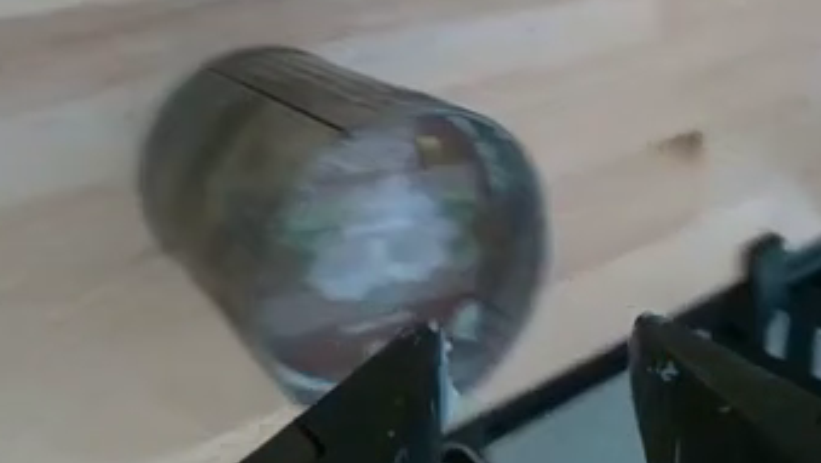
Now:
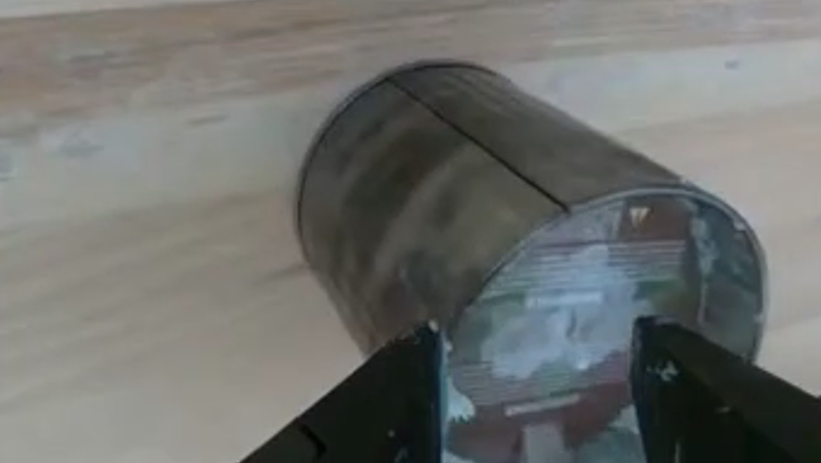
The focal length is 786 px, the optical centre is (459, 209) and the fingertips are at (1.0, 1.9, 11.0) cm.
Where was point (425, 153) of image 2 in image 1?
[236, 118]
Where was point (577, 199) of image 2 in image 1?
[355, 125]
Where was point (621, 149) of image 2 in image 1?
[401, 87]
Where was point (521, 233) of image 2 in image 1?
[307, 158]
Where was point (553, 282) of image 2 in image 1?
[364, 211]
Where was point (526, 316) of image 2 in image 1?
[346, 244]
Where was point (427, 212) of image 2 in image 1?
[239, 162]
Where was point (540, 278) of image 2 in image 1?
[351, 209]
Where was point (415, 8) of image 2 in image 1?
[224, 3]
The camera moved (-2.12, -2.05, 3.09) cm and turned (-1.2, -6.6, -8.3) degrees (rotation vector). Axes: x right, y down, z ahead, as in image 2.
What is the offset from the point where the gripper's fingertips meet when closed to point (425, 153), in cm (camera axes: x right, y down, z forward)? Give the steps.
Same point in image 1: (236, 118)
Lens distortion: small
Corrected for the turn = (236, 118) rotated by (1.2, 6.6, 8.3) degrees = (346, 80)
Parallax in x = 346 - 425 = -79 px
Pixels from centre = 346 - 459 = -113 px
Depth = (focal length × move right - pixels from centre × move ahead) / parallax = (786 × (-2.12) - (-113) × 3.09) / (-79) = (-1666.32 - (-349.17)) / (-79) = -1317.15 / (-79) = 16.7 cm
Right of the camera = (x - centre x) × depth / focal length = (425 - 459) × 16.7 / 786 = -0.7 cm
Down from the camera = (y - centre y) × depth / focal length = (153 - 209) × 16.7 / 786 = -1.2 cm
Offset = (right, down, depth) - fingertips = (-0.7, -1.2, 16.7) - (1.0, 1.9, 11.0) = (-1.7, -3.1, 5.7) cm
Between the fingers? no
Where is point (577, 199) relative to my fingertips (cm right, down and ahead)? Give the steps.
Same point in image 1: (355, 125)
Lens distortion: small
Corrected for the turn = (355, 125) rotated by (1.2, 6.6, 8.3) degrees = (460, 102)
Parallax in x = 460 - 577 = -117 px
Pixels from centre = 460 - 459 = 1 px
Depth = (focal length × move right - pixels from centre × move ahead) / parallax = (786 × (-2.12) - 1 × 3.09) / (-117) = (-1666.32 - 3.09) / (-117) = -1669.41 / (-117) = 14.3 cm
Right of the camera = (x - centre x) × depth / focal length = (577 - 459) × 14.3 / 786 = 2.1 cm
Down from the camera = (y - centre y) × depth / focal length = (199 - 209) × 14.3 / 786 = -0.2 cm
Offset = (right, down, depth) - fingertips = (2.1, -0.2, 14.3) - (1.0, 1.9, 11.0) = (1.1, -2.1, 3.3) cm
Between the fingers? no
